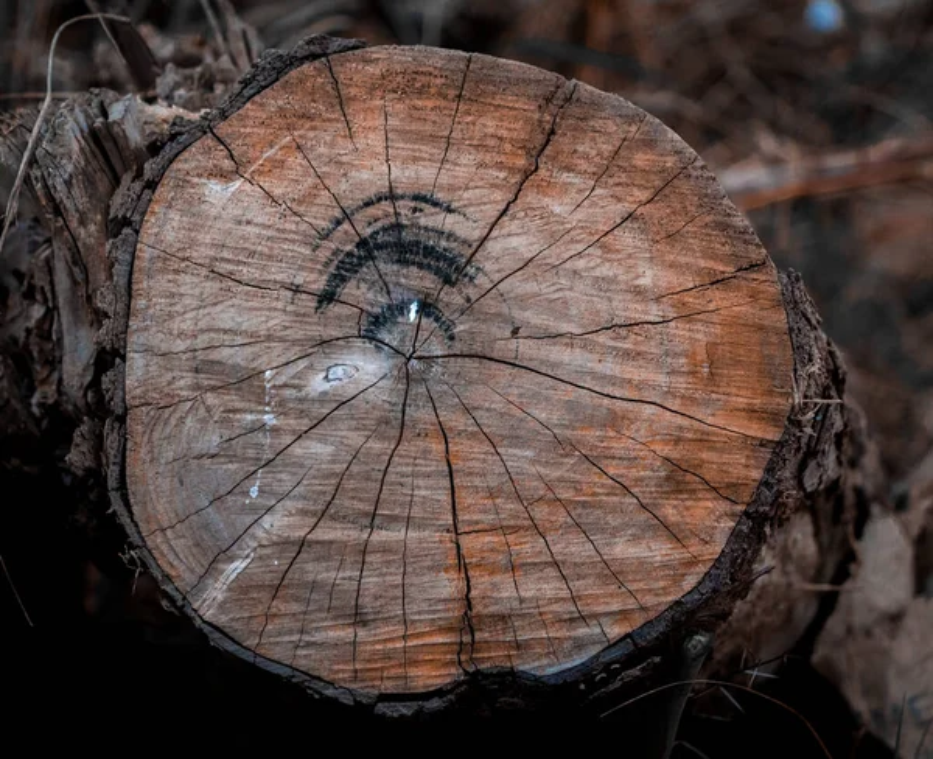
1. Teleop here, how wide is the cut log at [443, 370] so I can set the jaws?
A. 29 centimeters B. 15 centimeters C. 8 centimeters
A.
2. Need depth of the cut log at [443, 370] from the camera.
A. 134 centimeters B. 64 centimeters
B.
